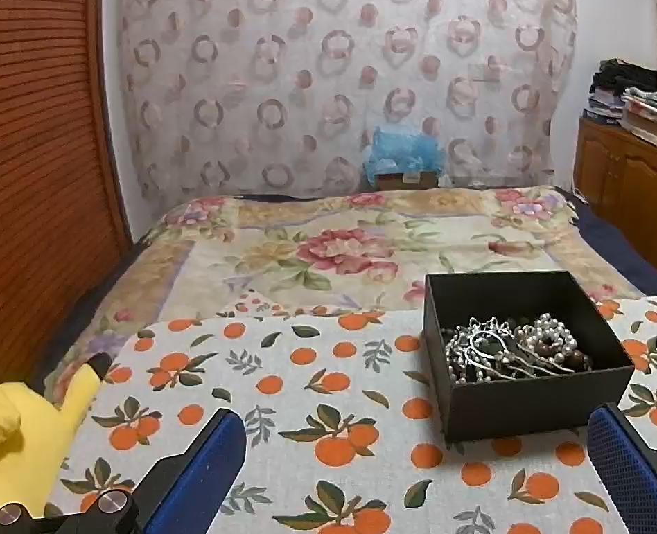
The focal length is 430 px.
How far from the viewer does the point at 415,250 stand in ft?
3.703

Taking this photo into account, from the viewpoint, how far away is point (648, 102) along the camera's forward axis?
4.351ft

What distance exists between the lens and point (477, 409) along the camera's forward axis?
23.6 cm

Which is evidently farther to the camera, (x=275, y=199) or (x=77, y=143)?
(x=275, y=199)

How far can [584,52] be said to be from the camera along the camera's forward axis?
5.723 ft

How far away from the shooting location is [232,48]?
6.040 ft

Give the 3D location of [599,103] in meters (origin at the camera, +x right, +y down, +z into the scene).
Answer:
(1.366, -0.897, 1.789)

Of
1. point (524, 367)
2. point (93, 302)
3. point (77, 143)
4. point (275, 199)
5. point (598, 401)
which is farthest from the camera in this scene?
point (275, 199)

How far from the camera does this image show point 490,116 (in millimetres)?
1941

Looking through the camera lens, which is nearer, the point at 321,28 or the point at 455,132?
the point at 321,28

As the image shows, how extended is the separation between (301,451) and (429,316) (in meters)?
0.140

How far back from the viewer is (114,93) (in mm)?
1892

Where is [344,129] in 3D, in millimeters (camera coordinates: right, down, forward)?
(59, -680, 2038)

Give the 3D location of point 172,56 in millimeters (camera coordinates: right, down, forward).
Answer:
(-819, -1032, 1844)

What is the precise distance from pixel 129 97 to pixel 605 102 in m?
2.444

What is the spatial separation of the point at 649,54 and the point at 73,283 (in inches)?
107.91

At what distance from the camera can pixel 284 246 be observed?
1.223 meters

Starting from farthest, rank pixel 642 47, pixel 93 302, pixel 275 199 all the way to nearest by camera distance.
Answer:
pixel 642 47 > pixel 275 199 > pixel 93 302

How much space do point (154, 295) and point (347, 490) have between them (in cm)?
80.0

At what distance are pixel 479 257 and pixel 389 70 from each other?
1.275 metres

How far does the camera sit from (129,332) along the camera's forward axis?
0.777 meters

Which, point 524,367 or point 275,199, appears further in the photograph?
point 275,199

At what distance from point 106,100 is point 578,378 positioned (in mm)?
2300
